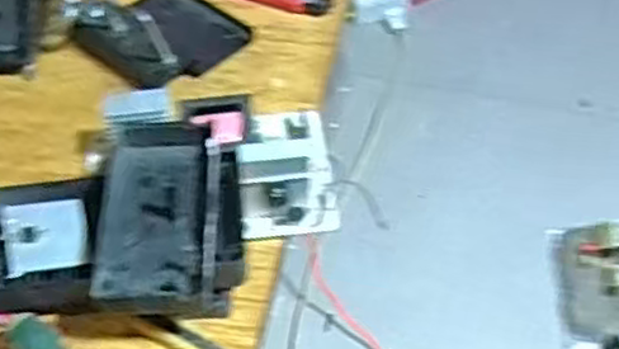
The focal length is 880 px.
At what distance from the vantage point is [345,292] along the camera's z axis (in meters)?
1.174

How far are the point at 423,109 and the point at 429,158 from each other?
11.9cm

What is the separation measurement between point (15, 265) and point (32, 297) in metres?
0.024

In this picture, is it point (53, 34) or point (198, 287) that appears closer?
point (198, 287)

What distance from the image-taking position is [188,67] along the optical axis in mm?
665

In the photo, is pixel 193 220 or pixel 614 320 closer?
pixel 614 320

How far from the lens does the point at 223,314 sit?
0.532m

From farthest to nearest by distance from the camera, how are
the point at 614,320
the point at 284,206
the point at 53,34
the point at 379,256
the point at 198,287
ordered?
1. the point at 379,256
2. the point at 53,34
3. the point at 284,206
4. the point at 198,287
5. the point at 614,320

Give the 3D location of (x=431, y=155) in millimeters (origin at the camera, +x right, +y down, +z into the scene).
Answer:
(177, -26, 1313)

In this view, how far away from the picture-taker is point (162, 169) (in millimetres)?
540

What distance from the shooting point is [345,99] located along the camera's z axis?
139.1cm

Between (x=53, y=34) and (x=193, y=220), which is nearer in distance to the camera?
(x=193, y=220)

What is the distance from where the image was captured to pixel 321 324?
1.149 metres

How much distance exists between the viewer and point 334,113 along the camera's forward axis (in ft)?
4.509

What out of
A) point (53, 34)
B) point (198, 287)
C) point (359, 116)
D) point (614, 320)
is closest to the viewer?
point (614, 320)

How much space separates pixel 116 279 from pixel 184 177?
8.5 cm

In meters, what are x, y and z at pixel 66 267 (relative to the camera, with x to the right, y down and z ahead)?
(-0.146, 0.055, 0.514)

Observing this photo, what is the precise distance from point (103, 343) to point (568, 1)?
125.1 centimetres

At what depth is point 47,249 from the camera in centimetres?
51.6

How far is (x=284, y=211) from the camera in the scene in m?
0.566

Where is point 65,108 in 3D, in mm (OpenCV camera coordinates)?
(-183, -49, 651)

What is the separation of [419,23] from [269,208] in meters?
1.047

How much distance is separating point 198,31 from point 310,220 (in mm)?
209
